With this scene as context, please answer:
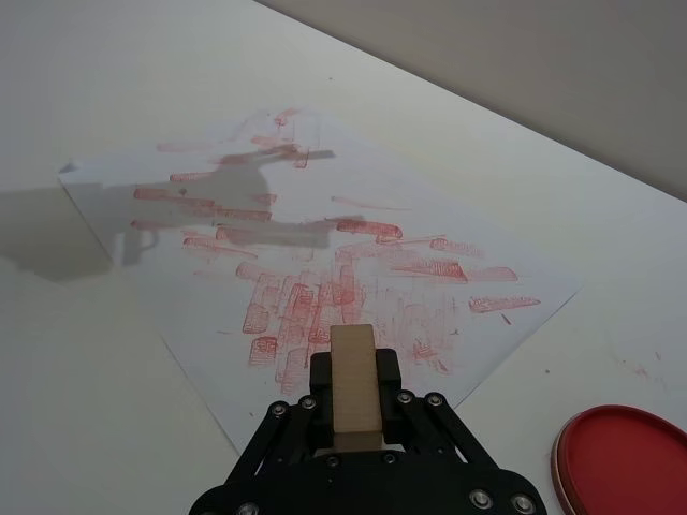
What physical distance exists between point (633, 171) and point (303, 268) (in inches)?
11.47

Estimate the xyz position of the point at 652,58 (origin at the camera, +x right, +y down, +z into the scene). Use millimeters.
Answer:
(227, -148, 309)

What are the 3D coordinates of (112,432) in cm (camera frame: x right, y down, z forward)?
(-9.5, 7.2, 17.0)

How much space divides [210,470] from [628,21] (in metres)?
0.40

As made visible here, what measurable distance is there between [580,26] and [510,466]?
13.31 inches

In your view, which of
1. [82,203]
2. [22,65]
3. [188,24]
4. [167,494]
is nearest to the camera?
[167,494]

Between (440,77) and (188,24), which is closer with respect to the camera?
(440,77)

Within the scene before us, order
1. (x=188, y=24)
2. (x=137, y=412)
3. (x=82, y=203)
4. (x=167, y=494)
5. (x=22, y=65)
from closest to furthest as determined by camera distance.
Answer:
(x=167, y=494) < (x=137, y=412) < (x=82, y=203) < (x=22, y=65) < (x=188, y=24)

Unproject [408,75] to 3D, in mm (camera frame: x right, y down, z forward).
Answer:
(66, -192, 443)

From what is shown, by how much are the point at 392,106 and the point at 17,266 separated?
1.012 ft

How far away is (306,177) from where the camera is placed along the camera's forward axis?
0.986 ft

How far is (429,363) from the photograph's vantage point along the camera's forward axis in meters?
0.20

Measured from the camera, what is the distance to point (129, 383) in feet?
0.61

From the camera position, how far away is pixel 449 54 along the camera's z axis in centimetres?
42.5

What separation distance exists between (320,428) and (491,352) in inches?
4.15

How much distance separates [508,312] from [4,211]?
31.0 centimetres

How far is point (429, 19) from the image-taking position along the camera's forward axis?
1.395 feet

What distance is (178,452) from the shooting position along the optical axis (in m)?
0.17

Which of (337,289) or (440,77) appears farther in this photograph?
(440,77)

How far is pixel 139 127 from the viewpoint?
33.7 cm

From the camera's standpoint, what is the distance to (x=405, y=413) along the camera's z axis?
0.456 feet

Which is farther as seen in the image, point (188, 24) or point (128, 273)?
point (188, 24)

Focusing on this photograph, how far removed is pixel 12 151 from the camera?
0.31m
